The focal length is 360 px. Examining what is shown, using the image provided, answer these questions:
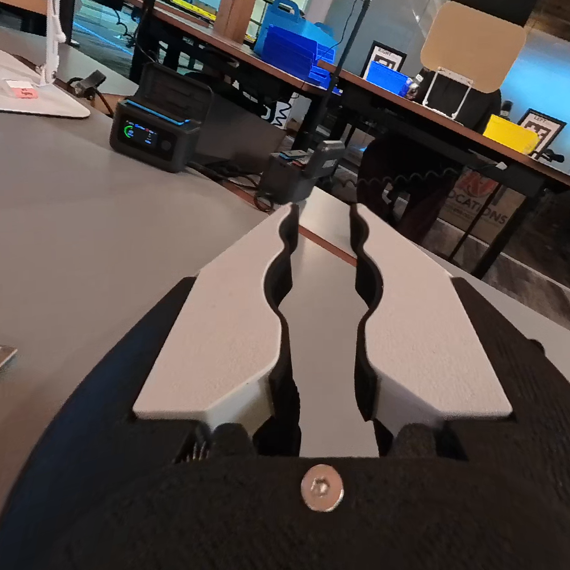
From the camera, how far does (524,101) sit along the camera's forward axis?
111.40 inches

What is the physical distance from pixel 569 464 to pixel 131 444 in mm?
70

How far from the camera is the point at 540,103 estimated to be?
2.777 metres

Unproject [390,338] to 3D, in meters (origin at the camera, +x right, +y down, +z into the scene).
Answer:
(0.023, 0.011, 0.078)

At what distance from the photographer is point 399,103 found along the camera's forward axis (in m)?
1.348

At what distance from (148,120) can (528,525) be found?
0.403 meters

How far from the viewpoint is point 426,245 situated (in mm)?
2731

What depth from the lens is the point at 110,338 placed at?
0.201 m

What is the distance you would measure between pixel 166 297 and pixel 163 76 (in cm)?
38.5

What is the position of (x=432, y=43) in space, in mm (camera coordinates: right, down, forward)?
(581, -958, 1249)

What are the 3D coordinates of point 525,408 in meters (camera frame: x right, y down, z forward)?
(0.043, 0.022, 0.063)

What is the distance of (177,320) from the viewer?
88 millimetres

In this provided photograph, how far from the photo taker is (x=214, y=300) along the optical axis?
0.092 m

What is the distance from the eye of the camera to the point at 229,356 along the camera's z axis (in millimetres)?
78

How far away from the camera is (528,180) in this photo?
50.23 inches
